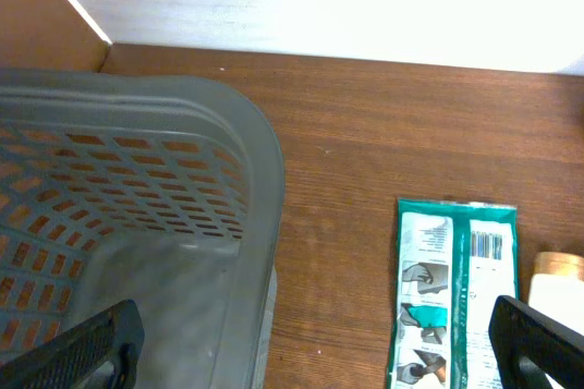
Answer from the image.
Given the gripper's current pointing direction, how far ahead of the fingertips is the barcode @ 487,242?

about 0.279 m

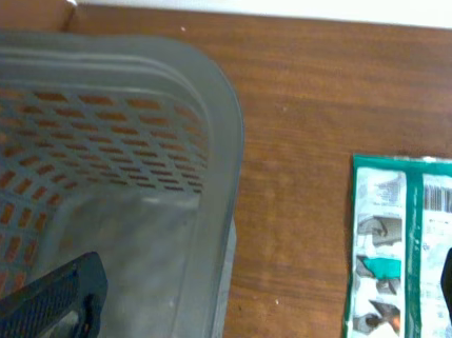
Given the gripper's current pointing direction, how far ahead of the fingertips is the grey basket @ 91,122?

about 0.184 m

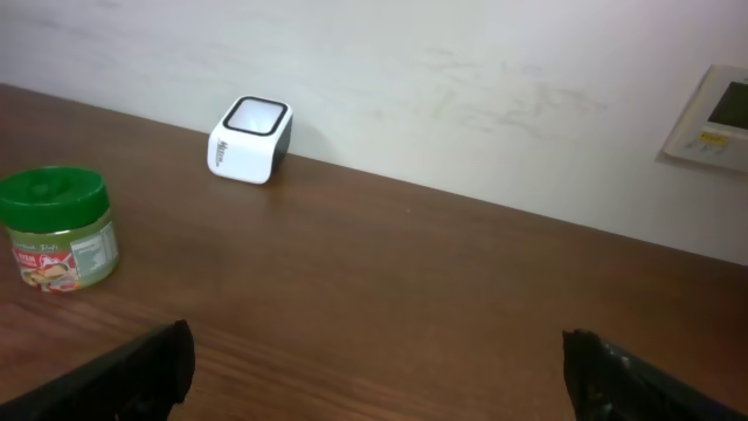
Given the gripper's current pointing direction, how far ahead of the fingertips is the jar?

about 0.173 m

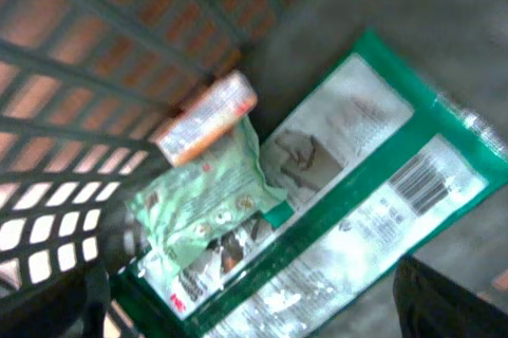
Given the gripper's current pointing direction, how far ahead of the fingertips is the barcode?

about 0.138 m

